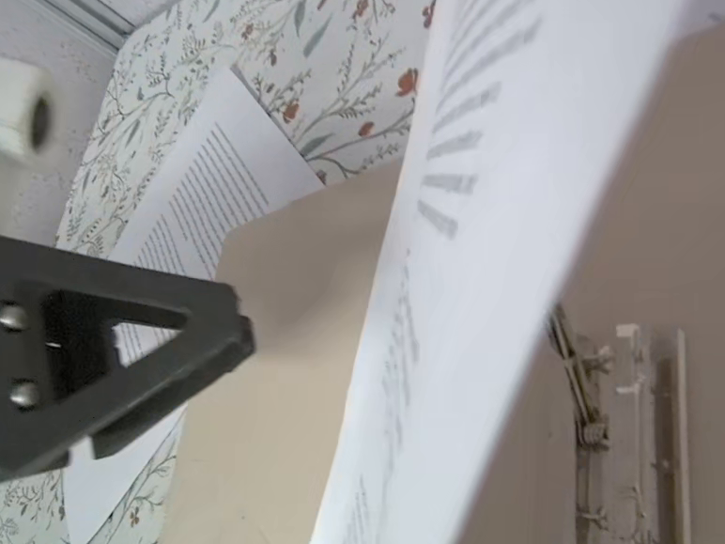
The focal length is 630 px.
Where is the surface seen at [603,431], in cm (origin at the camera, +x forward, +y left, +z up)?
(20.5, -8.0, -5.0)

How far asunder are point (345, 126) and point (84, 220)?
38.2 cm

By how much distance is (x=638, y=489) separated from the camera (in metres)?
0.193

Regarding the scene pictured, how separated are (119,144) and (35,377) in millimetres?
513

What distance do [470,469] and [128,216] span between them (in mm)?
555

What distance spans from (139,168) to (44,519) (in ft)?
0.964

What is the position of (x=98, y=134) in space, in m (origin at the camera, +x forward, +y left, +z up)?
(0.704, 0.289, 0.137)

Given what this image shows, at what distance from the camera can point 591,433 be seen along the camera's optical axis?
8.13 inches

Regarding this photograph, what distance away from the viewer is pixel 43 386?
0.589ft

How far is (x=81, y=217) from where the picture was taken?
25.76 inches

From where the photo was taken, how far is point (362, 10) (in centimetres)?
41.2

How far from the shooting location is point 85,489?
1.463ft

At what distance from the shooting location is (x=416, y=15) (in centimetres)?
36.7

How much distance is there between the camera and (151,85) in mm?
635

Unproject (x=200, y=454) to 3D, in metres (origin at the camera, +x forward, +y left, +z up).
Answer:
(0.362, 0.095, -0.101)

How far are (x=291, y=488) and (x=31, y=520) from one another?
320 mm

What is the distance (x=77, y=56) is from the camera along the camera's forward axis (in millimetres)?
799
